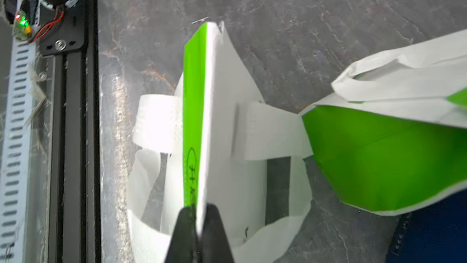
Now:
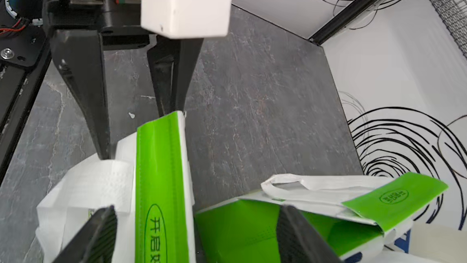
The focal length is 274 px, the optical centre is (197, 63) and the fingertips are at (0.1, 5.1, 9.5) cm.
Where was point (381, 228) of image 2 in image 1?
out of view
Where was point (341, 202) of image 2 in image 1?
[454, 92]
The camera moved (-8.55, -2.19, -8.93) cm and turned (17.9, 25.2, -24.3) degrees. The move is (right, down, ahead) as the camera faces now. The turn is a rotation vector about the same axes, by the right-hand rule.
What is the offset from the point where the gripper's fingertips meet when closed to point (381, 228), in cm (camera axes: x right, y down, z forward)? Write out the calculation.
Match in image 1: out of view, so can't triangulate
Depth by eye ≈ 19.2 cm
Right of the camera ≈ 12.9 cm
Down from the camera ≈ 10.8 cm
Offset = (right, down, depth) - fingertips = (12.9, 10.8, 19.2) - (0.1, 5.1, 9.5) = (12.8, 5.7, 9.7) cm
Between the fingers? no
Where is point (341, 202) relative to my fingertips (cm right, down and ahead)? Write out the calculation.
Match in image 1: (454, 92)
Lens distortion: small
With the camera's turn undone = (454, 92) rotated by (-17.9, -25.2, 24.3) degrees = (261, 236)
Disparity in x = 261 - 341 = -80 px
Pixels from centre = 261 - 197 = 64 px
Depth = (focal length × move right - pixels from centre × move ahead) / disparity = (274 × (-8.55) - 64 × (-8.93)) / (-80) = (-2342.7 - (-571.52)) / (-80) = -1771.18 / (-80) = 22.1 cm
Right of the camera ≈ 11.6 cm
Down from the camera ≈ 10.5 cm
Offset = (right, down, depth) - fingertips = (11.6, 10.5, 22.1) - (0.1, 5.1, 9.5) = (11.5, 5.4, 12.6) cm
Between the fingers? no
